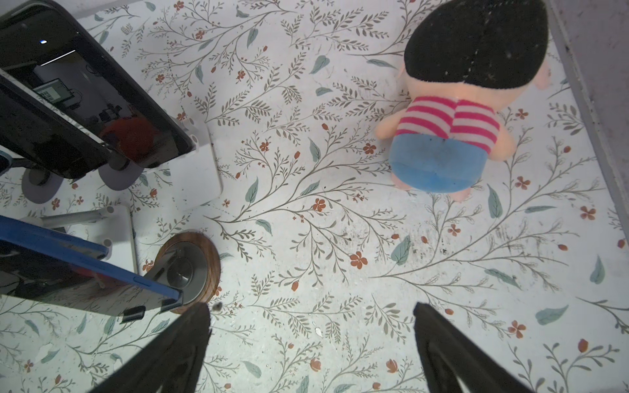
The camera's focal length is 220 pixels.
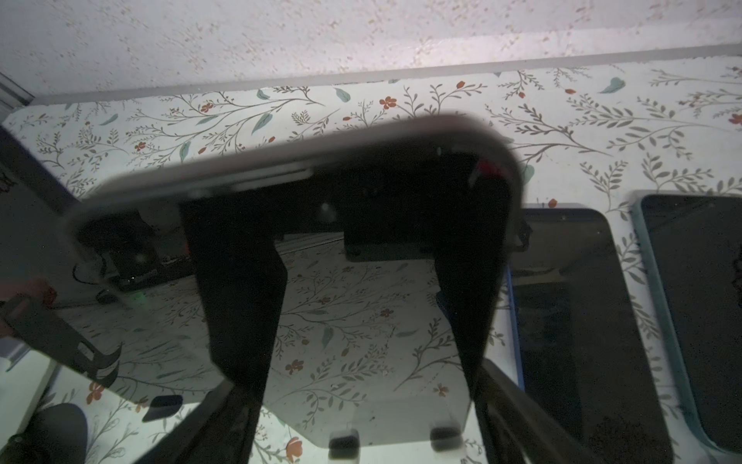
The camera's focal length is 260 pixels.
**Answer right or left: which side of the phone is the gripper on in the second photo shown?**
left

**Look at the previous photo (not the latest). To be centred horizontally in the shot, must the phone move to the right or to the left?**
right

